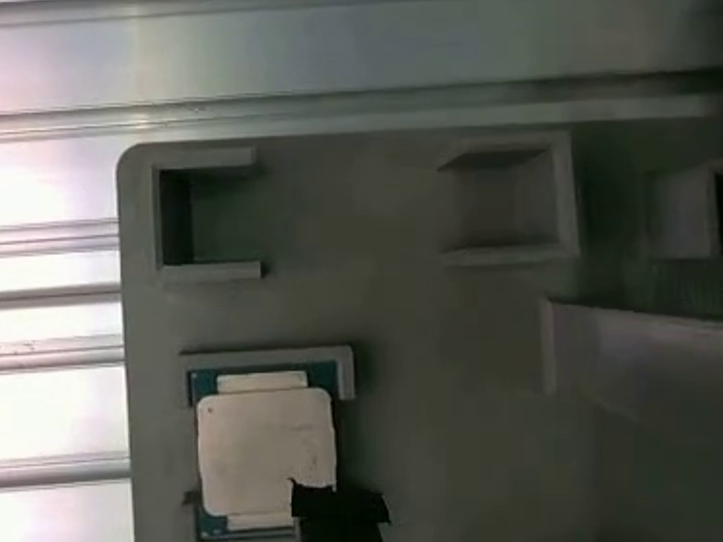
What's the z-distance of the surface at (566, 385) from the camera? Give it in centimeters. 26.3 centimeters.
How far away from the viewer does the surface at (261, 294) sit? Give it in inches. 10.2 inches.
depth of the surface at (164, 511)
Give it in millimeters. 254 millimeters.
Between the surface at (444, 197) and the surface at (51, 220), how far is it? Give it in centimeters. 13.4 centimeters.
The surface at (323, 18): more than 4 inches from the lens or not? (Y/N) Y.
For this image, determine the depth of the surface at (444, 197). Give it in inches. 10.4 inches.
